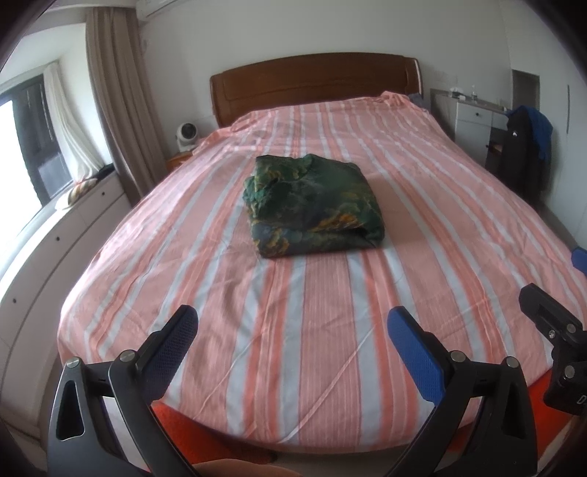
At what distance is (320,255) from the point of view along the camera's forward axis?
0.492 metres

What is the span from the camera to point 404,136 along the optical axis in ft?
3.699

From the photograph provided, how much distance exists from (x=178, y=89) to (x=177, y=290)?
2067 mm

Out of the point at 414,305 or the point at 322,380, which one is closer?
the point at 322,380

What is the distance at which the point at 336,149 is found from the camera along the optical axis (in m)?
1.030

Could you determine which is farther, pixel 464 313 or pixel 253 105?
pixel 253 105

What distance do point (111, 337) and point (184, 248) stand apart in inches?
12.36

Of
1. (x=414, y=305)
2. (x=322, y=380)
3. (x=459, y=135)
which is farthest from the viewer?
(x=459, y=135)

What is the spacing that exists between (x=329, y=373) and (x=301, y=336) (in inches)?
3.18

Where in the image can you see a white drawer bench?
(54, 239)

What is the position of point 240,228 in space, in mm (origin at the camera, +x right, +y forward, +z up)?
(-143, 608, 43)

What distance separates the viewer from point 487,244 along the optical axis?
42.3cm

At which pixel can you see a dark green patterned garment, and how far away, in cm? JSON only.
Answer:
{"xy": [312, 206], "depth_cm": 44.7}

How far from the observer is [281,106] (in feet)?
5.234

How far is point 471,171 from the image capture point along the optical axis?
0.701m

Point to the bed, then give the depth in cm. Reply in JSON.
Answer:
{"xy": [330, 330], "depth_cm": 35.4}

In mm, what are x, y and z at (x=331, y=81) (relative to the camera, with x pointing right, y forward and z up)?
(306, 1444, 1282)

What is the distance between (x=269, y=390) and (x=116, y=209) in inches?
83.66

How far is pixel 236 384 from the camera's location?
0.294 m

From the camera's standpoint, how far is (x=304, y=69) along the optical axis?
4.596 ft
